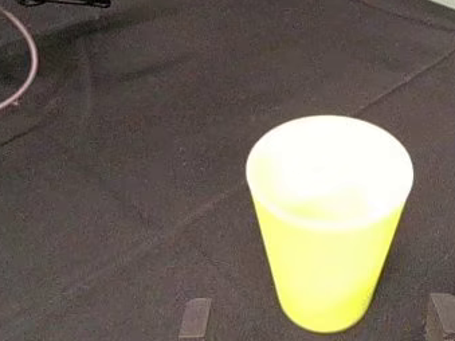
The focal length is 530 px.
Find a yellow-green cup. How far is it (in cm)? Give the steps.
Location: (330, 177)
Endpoints: (282, 306), (348, 118)
Size in the image = sqrt((348 - 282)^2 + (306 - 118)^2) = 199 px
Physical size ≈ 8.9 cm
Depth = focal length * physical size / size in the image = 530 * 8.9 / 199 = 23.7 cm
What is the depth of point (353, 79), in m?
0.402
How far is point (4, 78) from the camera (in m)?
0.414
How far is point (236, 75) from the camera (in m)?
0.410
